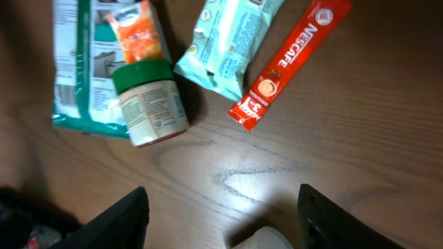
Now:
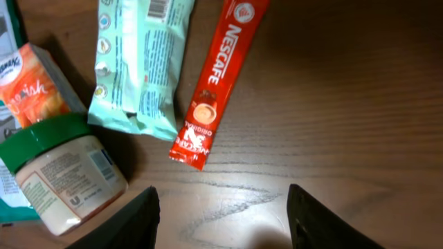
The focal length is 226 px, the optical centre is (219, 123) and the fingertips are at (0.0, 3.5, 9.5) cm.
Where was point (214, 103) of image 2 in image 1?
[278, 81]
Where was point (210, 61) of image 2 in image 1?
[284, 48]
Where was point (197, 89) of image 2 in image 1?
[267, 67]
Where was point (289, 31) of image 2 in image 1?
[355, 40]
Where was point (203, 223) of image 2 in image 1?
[235, 174]
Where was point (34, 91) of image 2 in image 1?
[143, 36]
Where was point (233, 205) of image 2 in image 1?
[265, 166]
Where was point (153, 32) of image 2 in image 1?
[249, 14]
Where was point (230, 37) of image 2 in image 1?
[306, 33]
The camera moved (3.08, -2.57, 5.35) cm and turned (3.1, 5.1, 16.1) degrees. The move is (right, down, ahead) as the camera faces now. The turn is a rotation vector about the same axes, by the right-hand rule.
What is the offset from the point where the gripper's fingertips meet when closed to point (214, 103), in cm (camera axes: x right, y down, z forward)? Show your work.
In image 1: (278, 81)
Lens distortion: small
With the camera's turn undone = (278, 81) rotated by (-3.1, -5.1, -16.1) degrees = (245, 82)
Parallax in x = 245 − 214 = 31 px
Pixels from centre = 245 − 219 = 26 px
Depth = (focal length × move right − pixels from centre × move ahead) / parallax = (226 × 3.08 − 26 × 5.35) / 31 = (696.08 − 139.1) / 31 = 556.98 / 31 = 18.0 cm
Right of the camera = (x − centre x) × depth / focal length = (214 − 219) × 18.0 / 226 = -0.4 cm
Down from the camera = (y − centre y) × depth / focal length = (103 − 123) × 18.0 / 226 = -1.6 cm
From the fingertips = (right, down, depth) − fingertips = (-0.4, -1.6, 18.0) − (0.0, 3.5, 9.5) = (-0.4, -5.1, 8.5) cm
Between the fingers? no
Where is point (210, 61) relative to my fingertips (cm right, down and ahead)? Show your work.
In image 1: (284, 48)
Lens distortion: small
With the camera's turn undone = (284, 48) rotated by (-3.1, -5.1, -16.1) degrees = (241, 51)
Parallax in x = 241 − 210 = 31 px
Pixels from centre = 241 − 219 = 22 px
Depth = (focal length × move right − pixels from centre × move ahead) / parallax = (226 × 3.08 − 22 × 5.35) / 31 = (696.08 − 117.7) / 31 = 578.38 / 31 = 18.7 cm
Right of the camera = (x − centre x) × depth / focal length = (210 − 219) × 18.7 / 226 = -0.7 cm
Down from the camera = (y − centre y) × depth / focal length = (61 − 123) × 18.7 / 226 = -5.1 cm
From the fingertips = (right, down, depth) − fingertips = (-0.7, -5.1, 18.7) − (0.0, 3.5, 9.5) = (-0.7, -8.6, 9.2) cm
Between the fingers? no
